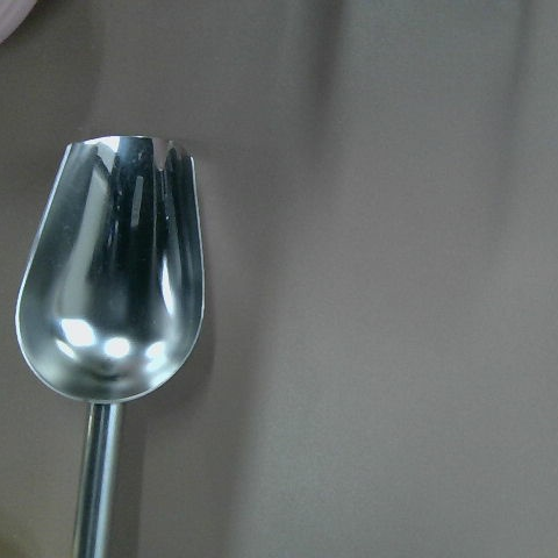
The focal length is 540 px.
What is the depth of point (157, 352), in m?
0.294
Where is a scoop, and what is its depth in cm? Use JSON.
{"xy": [111, 302], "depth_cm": 29.3}
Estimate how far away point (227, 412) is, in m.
0.330
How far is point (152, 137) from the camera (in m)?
0.311
